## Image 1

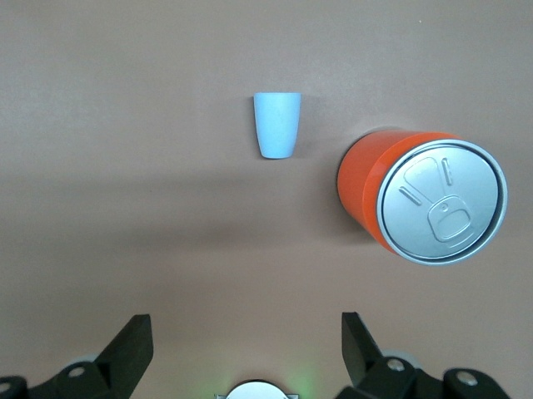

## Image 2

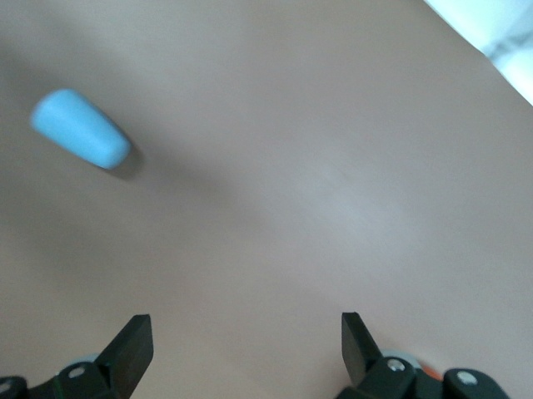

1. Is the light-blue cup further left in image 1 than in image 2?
no
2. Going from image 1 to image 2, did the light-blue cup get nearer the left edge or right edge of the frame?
left edge
